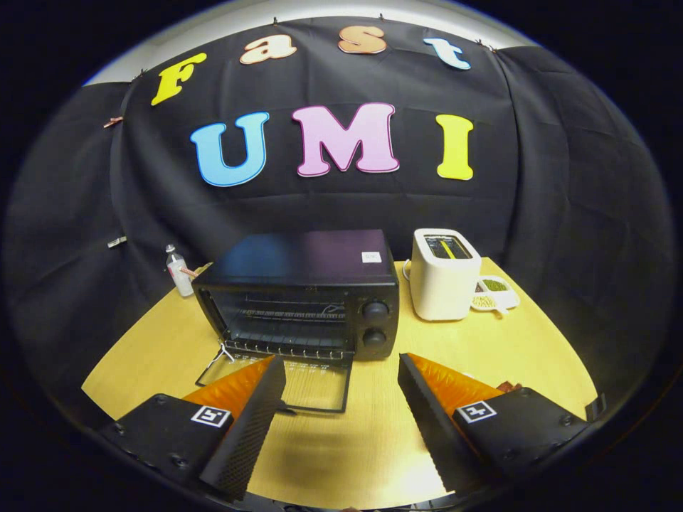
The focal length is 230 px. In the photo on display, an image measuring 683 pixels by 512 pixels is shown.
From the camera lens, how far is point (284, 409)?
0.268m

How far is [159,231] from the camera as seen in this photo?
0.745 metres

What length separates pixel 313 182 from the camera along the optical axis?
748mm

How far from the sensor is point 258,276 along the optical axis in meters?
0.330

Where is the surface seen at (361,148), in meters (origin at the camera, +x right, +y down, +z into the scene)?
(0.066, -0.416, 0.705)

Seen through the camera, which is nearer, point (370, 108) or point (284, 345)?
point (284, 345)

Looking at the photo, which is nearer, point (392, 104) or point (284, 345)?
point (284, 345)

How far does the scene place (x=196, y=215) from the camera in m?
0.755

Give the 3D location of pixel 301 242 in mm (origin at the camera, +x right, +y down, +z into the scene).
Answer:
(-78, -30, 448)

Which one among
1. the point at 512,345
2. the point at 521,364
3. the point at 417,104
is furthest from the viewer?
the point at 417,104

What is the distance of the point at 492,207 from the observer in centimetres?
80.4

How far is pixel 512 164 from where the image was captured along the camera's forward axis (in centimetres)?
72.0

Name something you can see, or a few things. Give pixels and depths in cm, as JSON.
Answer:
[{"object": "small bottle", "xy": [175, 271], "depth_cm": 53.7}, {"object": "white toaster", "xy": [443, 277], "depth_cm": 41.2}, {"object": "table", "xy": [516, 355], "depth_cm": 32.0}, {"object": "small dish", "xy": [496, 293], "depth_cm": 50.2}, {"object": "toaster oven", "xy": [303, 295], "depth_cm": 31.1}, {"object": "oven door", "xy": [293, 377], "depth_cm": 33.4}]

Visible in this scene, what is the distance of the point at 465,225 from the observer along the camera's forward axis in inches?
32.77

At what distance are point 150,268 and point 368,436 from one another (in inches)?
41.41

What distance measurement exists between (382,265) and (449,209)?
2.031ft

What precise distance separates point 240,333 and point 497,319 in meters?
0.563

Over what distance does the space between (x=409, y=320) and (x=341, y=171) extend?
572mm
